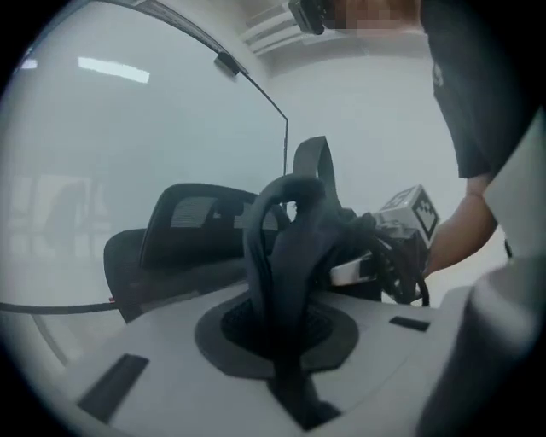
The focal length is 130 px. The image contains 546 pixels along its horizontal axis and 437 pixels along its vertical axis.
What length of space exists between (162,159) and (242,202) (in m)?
0.236

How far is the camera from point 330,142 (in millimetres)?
760

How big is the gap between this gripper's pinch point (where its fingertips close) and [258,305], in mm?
39

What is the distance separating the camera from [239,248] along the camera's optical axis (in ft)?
1.034

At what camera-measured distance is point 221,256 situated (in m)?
0.271

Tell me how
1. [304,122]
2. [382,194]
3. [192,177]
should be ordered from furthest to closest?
[304,122], [382,194], [192,177]

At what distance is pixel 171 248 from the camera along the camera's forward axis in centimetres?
19.4

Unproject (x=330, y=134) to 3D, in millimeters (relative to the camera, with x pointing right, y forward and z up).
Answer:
(400, 760, 586)

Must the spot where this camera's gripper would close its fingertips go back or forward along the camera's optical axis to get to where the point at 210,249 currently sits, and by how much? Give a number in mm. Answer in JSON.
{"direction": "forward", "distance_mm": 142}

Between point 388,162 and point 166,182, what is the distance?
1037 millimetres

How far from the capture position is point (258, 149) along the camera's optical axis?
552 millimetres

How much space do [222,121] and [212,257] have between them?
0.441 m

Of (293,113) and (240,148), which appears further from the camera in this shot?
(293,113)

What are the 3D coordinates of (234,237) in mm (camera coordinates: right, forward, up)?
(-95, 305, -47)

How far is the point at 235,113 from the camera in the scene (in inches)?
16.17

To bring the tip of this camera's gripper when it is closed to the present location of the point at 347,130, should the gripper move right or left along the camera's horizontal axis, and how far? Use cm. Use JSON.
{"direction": "right", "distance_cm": 49.8}

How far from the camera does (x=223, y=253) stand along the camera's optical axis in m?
0.276

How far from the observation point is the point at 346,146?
27.89 inches

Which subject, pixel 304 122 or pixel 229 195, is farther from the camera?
pixel 304 122

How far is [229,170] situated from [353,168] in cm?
71.8

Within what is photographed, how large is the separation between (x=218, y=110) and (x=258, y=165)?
0.278 m

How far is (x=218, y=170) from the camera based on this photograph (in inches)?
15.39

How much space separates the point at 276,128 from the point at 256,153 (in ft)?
0.919

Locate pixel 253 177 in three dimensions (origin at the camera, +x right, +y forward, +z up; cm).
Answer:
(-8.3, 53.8, 17.5)

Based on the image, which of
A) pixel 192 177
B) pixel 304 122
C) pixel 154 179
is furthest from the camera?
pixel 304 122

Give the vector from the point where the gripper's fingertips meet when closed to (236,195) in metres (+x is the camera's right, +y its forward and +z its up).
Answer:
(-0.100, 0.208, 0.113)

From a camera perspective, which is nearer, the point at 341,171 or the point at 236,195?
the point at 236,195
